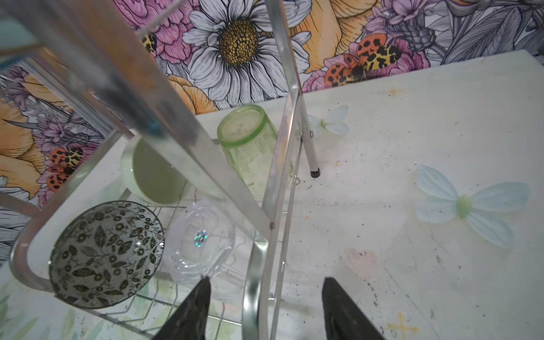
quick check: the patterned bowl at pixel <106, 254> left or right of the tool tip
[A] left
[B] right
[A] left
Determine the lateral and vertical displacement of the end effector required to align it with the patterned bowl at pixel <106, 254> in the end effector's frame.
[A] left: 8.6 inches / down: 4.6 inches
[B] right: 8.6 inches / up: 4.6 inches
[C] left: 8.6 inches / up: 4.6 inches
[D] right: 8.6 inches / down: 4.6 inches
[A] left: 8.6 inches / down: 4.6 inches
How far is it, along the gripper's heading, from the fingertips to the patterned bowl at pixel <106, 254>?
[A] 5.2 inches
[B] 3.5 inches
[A] 5.2 inches
